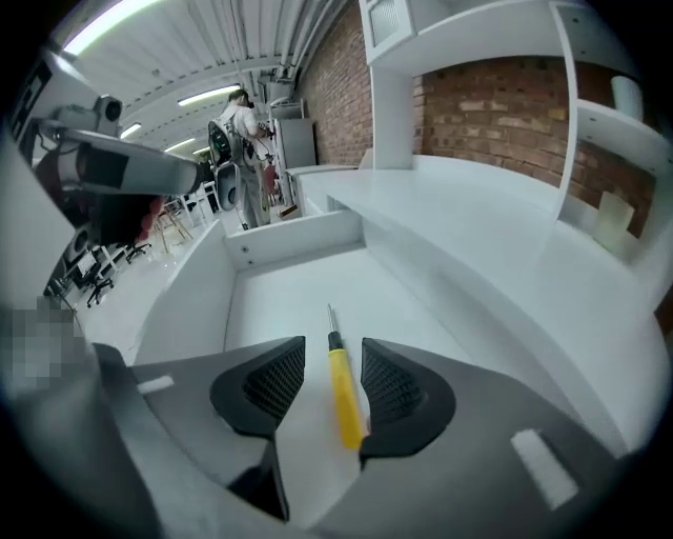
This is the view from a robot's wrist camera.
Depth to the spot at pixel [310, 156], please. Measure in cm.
Roughly 236 cm.

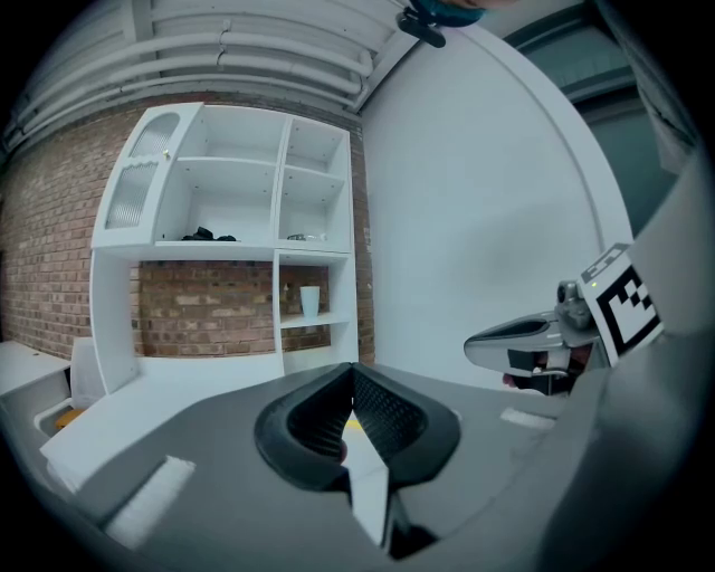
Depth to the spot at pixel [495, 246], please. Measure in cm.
Roughly 52 cm.

